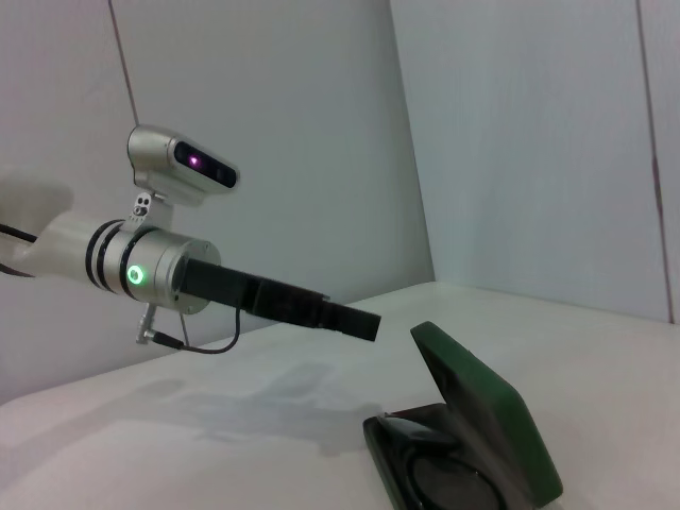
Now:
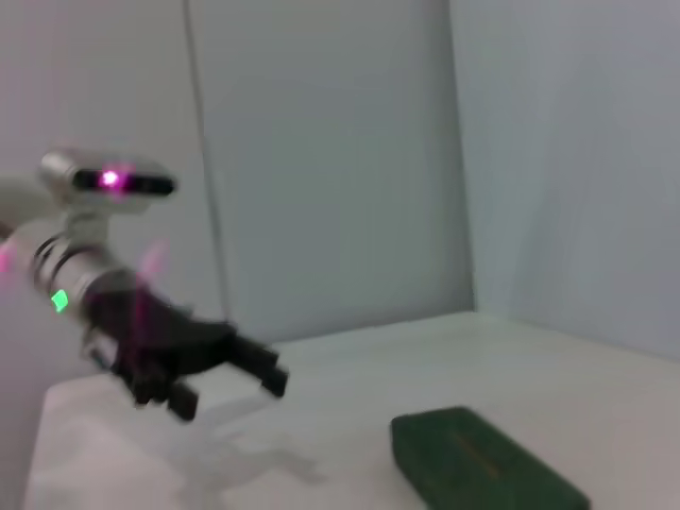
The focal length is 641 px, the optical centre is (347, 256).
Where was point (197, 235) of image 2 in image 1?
hidden
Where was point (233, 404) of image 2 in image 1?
[193, 403]
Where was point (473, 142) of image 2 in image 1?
[418, 112]
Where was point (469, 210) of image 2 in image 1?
[420, 181]
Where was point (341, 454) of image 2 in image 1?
[301, 444]
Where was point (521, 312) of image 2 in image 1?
[480, 279]
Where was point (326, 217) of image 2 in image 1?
[276, 201]
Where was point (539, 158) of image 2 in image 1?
[482, 123]
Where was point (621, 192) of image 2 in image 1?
[563, 151]
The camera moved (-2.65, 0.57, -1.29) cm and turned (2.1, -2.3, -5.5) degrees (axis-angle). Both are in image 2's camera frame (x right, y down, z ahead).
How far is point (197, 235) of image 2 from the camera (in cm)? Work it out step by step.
Same point in image 1: hidden, so can't triangulate
Depth ≈ 82.1 cm
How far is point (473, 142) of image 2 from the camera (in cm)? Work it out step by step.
Same point in image 1: (418, 112)
Lens distortion: small
With the camera's turn undone = (418, 112) rotated by (-2.1, 2.3, 5.5) degrees = (456, 144)
Parallax in x = 456 - 473 = -17 px
Pixels from centre = 456 - 347 = 109 px
Depth = (focal length · move right - pixels from centre · move ahead) / parallax = (641 · (-2.65) - 109 · (-1.29)) / (-17) = (-1698.65 - (-140.61)) / (-17) = -1558.04 / (-17) = 91.6 cm
